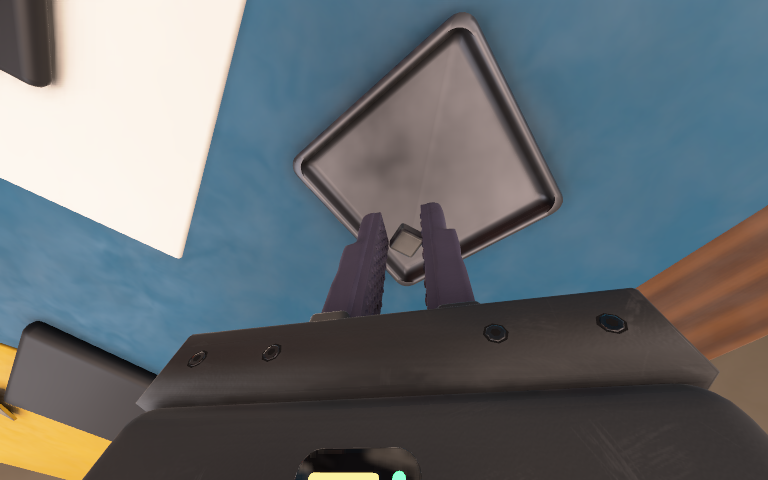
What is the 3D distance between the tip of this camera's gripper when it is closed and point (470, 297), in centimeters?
7.6

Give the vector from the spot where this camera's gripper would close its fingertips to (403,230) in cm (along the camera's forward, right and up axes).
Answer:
(-0.6, -0.1, -0.4)

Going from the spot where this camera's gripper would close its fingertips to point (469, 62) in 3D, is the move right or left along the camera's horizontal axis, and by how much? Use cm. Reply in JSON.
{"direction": "right", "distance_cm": 3.5}

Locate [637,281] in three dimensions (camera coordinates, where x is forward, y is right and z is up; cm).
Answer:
(22.0, 20.1, -3.3)

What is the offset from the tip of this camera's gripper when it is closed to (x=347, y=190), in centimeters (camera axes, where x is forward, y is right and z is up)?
(4.5, -3.7, 2.6)

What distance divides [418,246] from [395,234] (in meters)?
0.01

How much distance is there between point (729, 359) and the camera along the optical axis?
1.11m

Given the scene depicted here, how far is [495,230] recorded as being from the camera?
19.9 cm

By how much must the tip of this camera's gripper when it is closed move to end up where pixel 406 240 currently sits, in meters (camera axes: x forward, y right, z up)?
(-0.004, 0.001, -0.009)

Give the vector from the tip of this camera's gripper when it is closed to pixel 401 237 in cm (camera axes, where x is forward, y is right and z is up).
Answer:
(-0.4, -0.2, -0.7)

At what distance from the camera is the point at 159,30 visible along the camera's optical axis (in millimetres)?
153

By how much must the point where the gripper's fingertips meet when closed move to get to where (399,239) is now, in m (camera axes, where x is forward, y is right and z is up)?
(-0.004, -0.003, -0.008)

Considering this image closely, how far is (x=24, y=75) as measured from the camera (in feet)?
0.52

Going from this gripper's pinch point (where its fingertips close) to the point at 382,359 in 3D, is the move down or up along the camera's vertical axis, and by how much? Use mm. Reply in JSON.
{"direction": "down", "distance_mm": 33}

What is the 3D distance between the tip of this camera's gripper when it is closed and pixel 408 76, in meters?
0.08

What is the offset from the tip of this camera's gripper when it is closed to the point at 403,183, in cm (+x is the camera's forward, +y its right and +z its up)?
(3.9, 0.3, 3.0)

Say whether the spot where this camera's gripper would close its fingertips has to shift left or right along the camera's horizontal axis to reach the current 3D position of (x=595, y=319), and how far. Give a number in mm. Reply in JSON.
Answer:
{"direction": "right", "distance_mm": 30}

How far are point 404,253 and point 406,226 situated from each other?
15 mm

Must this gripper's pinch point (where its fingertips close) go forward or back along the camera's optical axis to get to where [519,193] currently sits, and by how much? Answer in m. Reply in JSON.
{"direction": "forward", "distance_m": 0.036}

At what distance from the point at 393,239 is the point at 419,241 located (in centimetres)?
1.4
